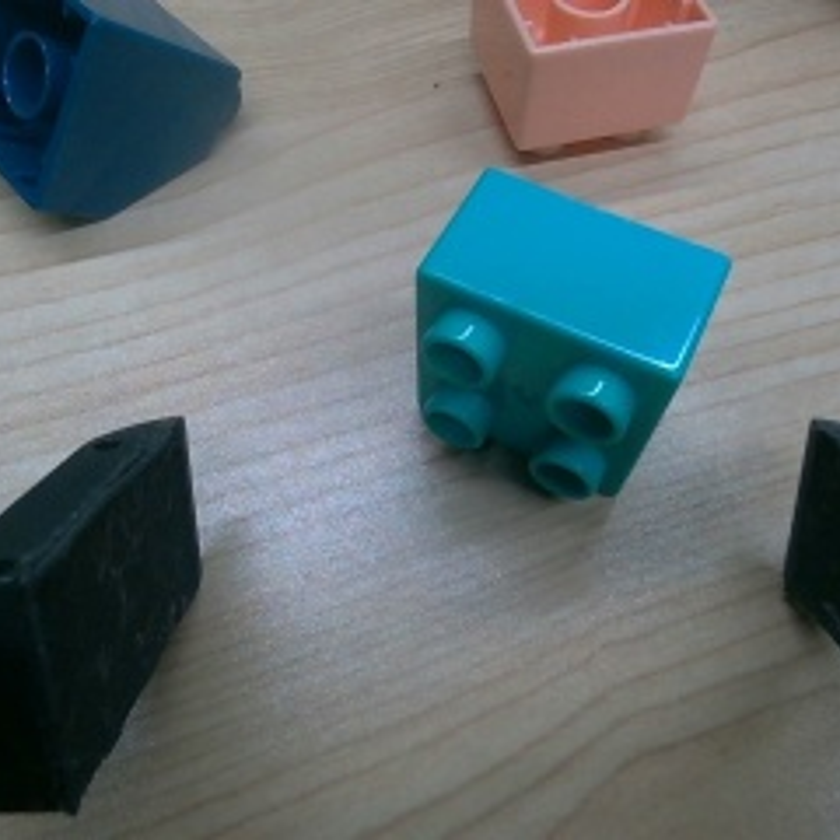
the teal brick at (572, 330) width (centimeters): 3
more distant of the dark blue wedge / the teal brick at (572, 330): dark blue wedge
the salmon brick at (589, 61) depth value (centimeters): 12
